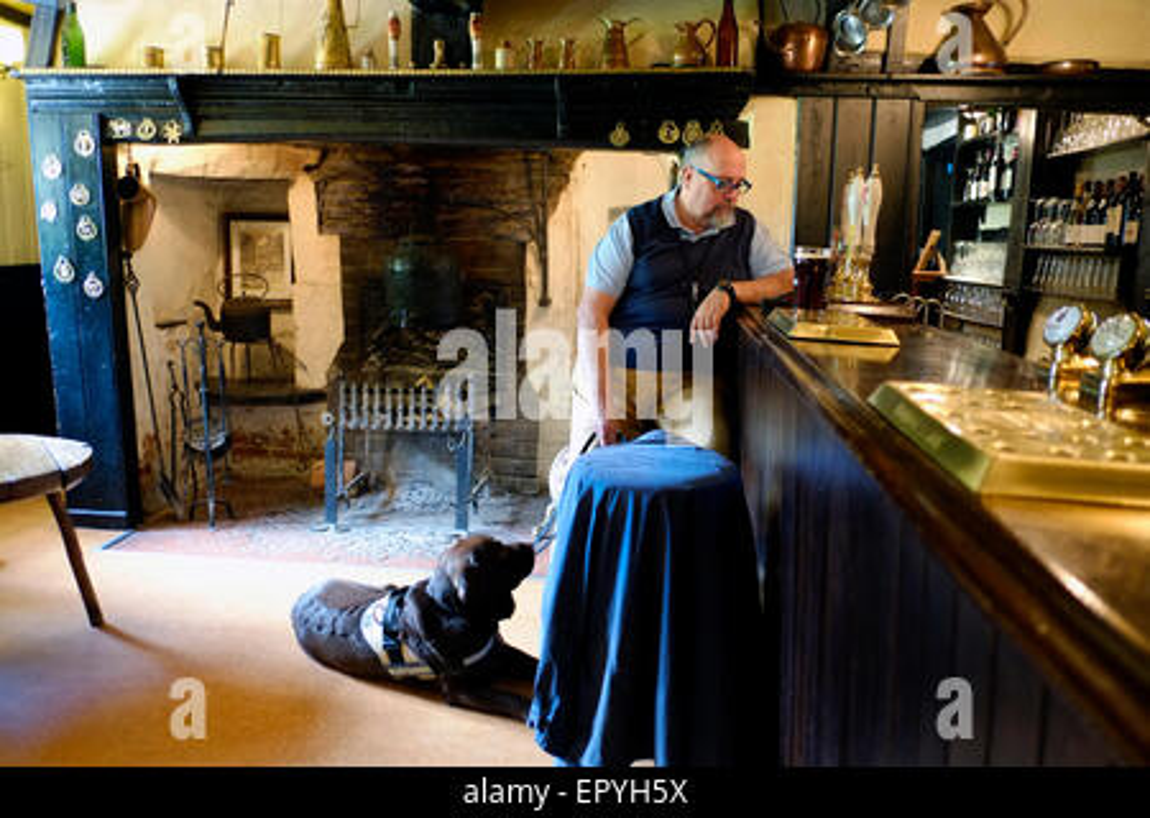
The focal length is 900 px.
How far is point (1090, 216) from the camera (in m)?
4.941
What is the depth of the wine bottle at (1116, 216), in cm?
452.3
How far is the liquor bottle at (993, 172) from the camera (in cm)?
603.1
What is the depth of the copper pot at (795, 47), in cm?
358.2
